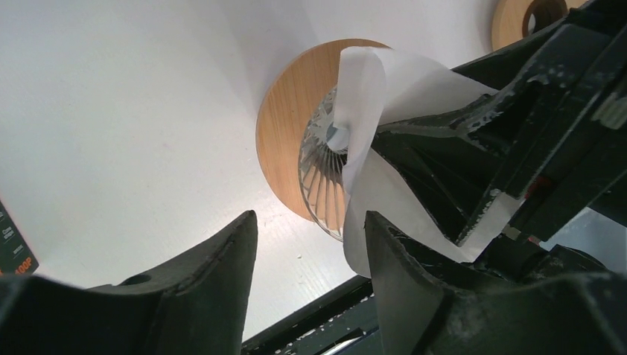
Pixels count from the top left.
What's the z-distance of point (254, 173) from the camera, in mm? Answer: 340 mm
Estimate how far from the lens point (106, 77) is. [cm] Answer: 27.6 cm
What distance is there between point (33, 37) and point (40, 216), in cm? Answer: 15.7 cm
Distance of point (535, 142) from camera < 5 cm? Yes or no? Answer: no
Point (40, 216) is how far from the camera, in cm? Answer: 29.5 cm
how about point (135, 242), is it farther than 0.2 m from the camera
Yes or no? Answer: yes
